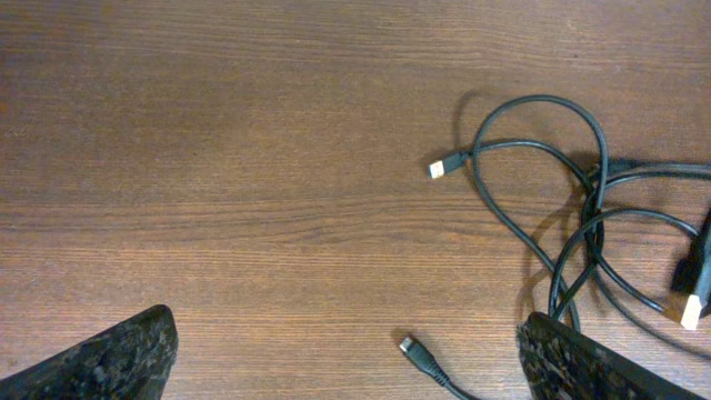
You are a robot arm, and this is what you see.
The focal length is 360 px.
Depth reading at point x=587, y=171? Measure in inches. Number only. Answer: 12.9
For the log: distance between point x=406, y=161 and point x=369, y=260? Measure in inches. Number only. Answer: 3.7
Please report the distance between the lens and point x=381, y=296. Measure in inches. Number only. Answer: 11.4
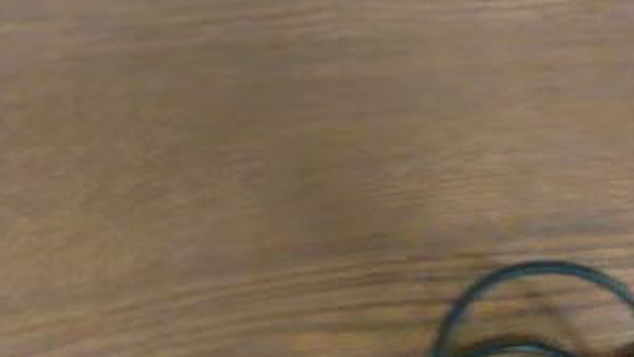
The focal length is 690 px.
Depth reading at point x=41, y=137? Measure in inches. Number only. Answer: 13.3
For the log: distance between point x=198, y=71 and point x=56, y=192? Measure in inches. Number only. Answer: 3.9
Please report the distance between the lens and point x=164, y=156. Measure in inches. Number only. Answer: 13.6
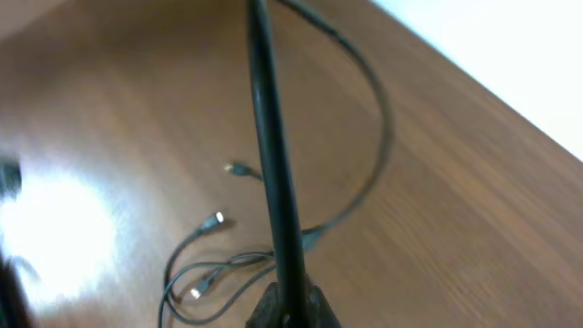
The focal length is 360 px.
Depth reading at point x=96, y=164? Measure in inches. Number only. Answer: 23.3
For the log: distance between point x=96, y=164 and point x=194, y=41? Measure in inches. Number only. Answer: 11.0
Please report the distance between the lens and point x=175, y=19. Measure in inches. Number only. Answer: 27.5
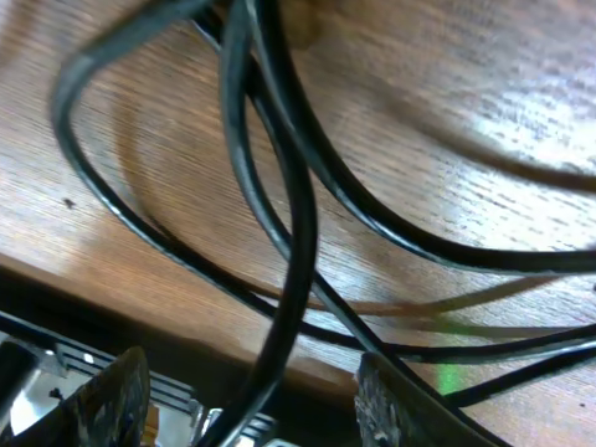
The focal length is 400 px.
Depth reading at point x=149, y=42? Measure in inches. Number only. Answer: 3.7
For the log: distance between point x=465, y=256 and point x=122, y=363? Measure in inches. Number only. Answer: 3.2
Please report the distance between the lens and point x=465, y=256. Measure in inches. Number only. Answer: 4.0
